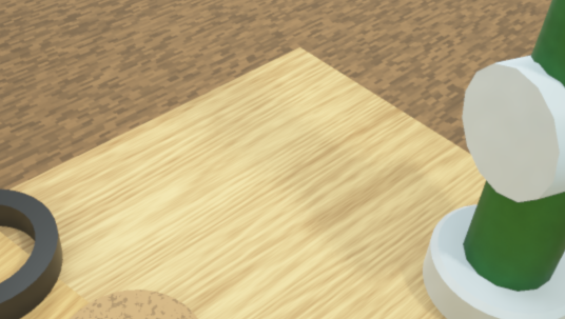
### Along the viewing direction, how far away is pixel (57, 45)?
2277 millimetres

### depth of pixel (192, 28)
2406 millimetres

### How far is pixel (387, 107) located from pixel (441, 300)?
219 millimetres

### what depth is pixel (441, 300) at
462 millimetres

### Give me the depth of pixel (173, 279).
475 millimetres

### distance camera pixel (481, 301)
438 millimetres

